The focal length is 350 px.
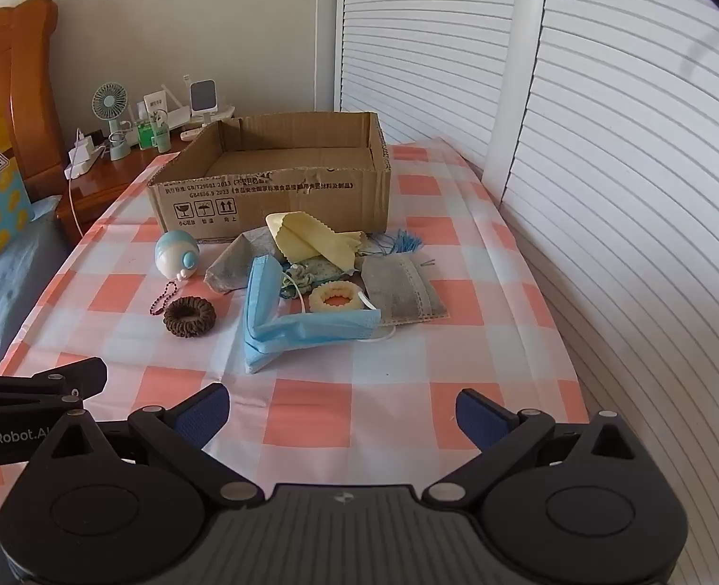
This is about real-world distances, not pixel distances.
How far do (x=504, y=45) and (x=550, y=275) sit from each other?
0.349 m

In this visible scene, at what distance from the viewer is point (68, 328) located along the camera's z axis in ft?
0.854

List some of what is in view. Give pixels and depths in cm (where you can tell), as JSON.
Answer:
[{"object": "bead chain", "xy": [164, 299]}, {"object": "yellow cloth", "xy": [309, 241], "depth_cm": 29.4}, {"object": "wooden nightstand", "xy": [114, 172], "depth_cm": 64.7}, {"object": "checked tablecloth", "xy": [337, 409], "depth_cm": 22.7}, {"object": "open cardboard box", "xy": [271, 191], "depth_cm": 32.1}, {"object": "blue face mask", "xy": [280, 328], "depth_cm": 21.7}]

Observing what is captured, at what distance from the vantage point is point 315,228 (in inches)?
11.40

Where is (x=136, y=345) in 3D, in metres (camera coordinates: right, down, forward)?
(-0.190, 0.044, 0.255)

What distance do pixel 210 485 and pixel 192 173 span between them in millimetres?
448

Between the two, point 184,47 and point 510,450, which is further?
point 184,47

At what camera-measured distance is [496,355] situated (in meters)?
0.263

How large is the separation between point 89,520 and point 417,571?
0.171ft

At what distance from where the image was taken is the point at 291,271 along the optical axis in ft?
0.976

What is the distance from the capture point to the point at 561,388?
24.1cm

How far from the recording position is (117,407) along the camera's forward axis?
0.211 meters

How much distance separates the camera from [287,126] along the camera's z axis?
1.641ft

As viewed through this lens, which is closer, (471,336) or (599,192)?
(471,336)

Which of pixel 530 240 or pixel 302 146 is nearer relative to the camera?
pixel 530 240

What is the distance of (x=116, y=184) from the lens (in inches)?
23.63

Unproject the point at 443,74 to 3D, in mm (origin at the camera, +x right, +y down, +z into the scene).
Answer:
(160, -406, 554)

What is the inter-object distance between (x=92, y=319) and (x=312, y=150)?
1.296 ft
